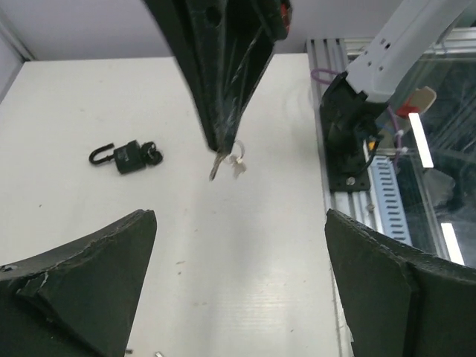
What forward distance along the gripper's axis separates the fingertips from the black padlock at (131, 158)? Close to 28.8cm.
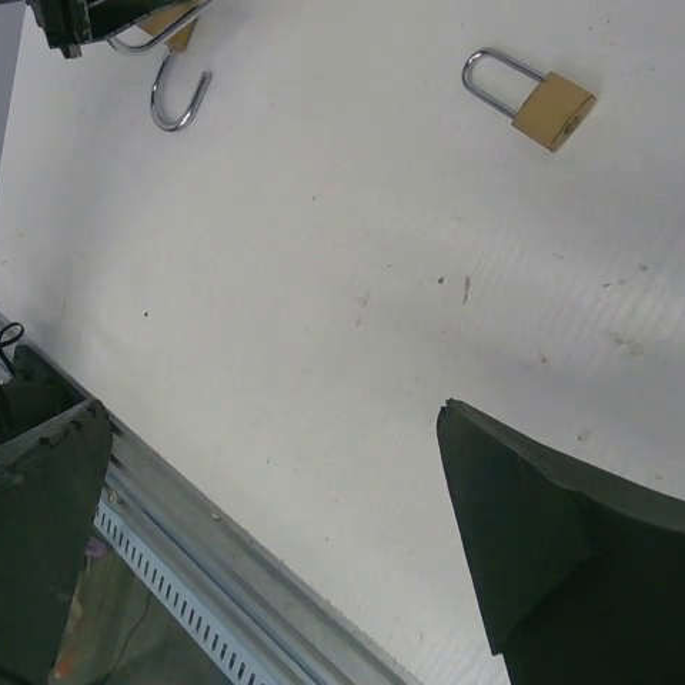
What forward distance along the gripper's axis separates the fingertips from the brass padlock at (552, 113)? Close to 18.2cm.
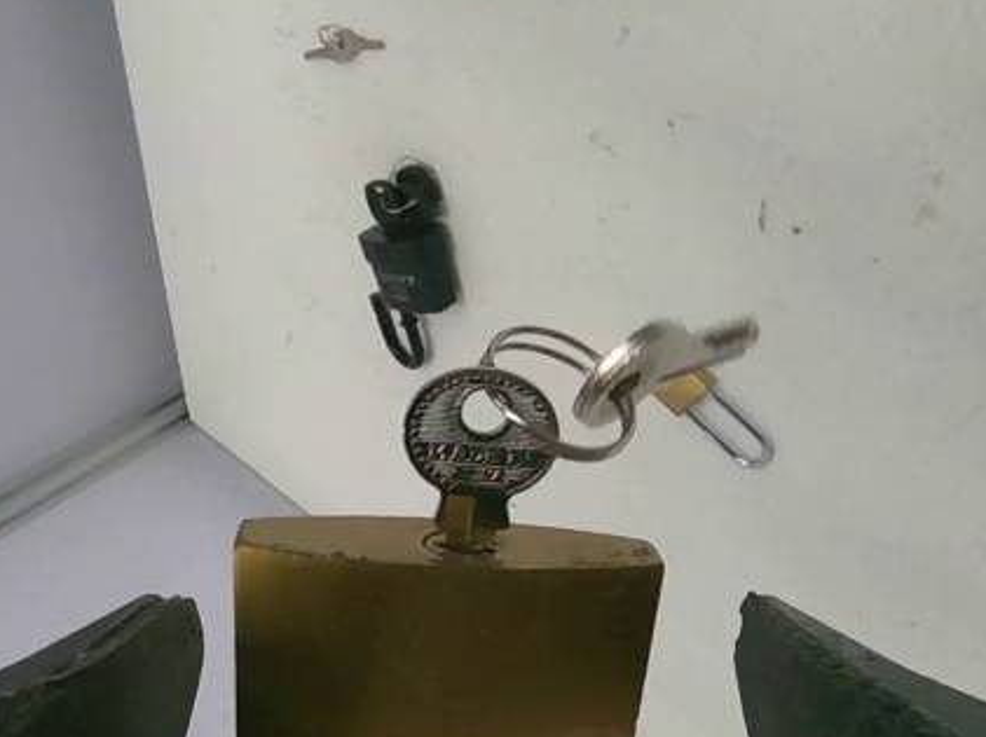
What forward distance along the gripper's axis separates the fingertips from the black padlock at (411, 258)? Close to 36.5cm.
